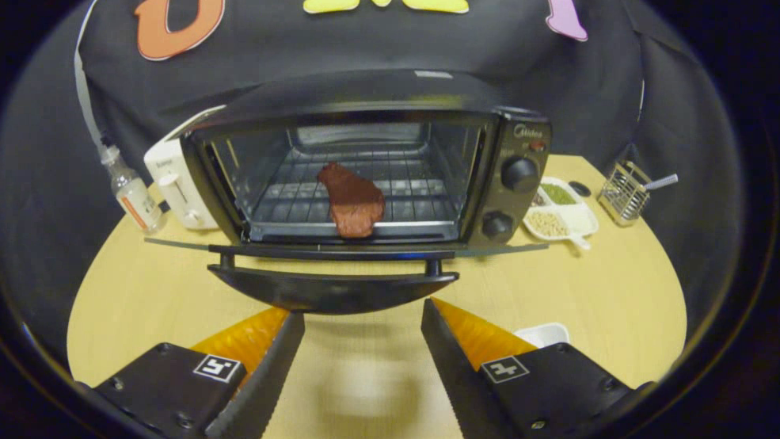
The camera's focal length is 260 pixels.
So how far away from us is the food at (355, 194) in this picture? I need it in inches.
11.0 in
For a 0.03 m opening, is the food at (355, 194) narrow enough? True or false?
false
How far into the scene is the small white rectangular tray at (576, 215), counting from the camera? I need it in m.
0.299 m
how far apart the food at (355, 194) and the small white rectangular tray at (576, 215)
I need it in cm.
34.6 cm
